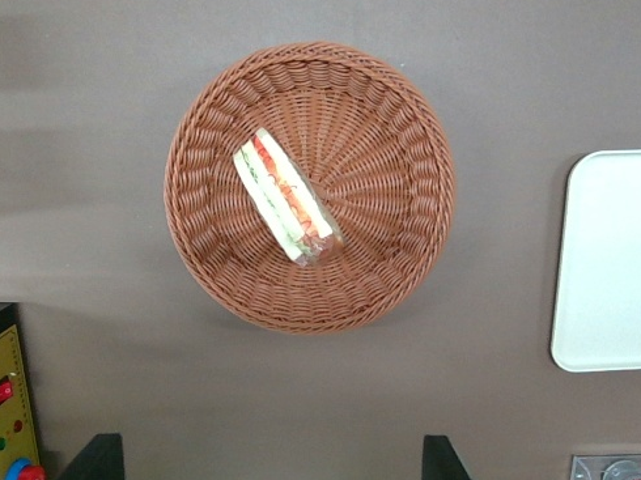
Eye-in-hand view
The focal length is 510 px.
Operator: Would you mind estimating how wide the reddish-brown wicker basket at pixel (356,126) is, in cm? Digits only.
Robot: 28.8
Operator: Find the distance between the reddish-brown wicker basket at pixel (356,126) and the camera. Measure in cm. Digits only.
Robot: 52.9
